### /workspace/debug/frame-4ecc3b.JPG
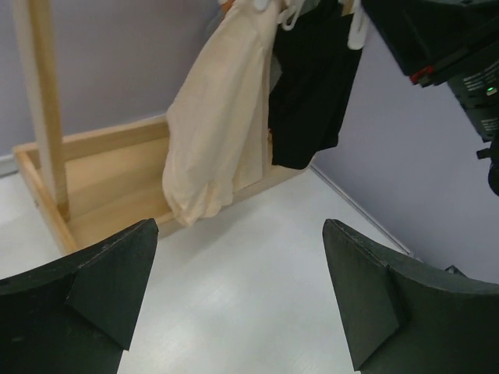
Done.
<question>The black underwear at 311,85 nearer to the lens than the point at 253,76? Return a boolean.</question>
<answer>false</answer>
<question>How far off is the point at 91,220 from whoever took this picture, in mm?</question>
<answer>495</answer>
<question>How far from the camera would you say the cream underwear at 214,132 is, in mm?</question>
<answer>357</answer>
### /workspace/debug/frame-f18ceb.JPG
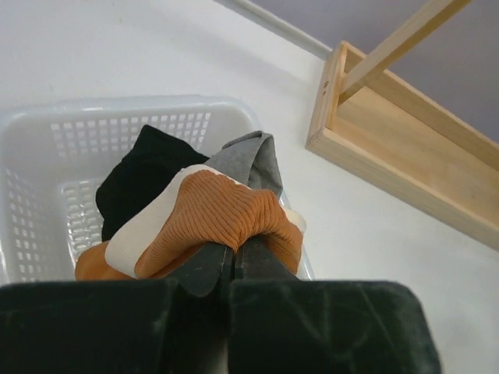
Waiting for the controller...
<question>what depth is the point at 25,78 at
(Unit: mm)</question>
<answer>364</answer>
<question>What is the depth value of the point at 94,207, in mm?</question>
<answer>348</answer>
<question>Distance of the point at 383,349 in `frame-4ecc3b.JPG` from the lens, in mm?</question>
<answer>85</answer>
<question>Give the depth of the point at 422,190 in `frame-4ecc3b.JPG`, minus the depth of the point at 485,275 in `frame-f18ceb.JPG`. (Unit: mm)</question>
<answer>97</answer>
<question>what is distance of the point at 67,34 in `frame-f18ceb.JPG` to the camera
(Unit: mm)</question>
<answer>404</answer>
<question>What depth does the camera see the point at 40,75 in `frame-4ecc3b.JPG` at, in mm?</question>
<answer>290</answer>
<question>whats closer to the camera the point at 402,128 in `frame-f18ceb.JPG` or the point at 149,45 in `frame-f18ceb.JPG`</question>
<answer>point at 149,45 in `frame-f18ceb.JPG`</answer>
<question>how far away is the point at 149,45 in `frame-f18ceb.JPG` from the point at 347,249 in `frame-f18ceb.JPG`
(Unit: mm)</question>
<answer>438</answer>
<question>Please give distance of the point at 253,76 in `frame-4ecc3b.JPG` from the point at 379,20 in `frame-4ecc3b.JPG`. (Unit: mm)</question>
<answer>130</answer>
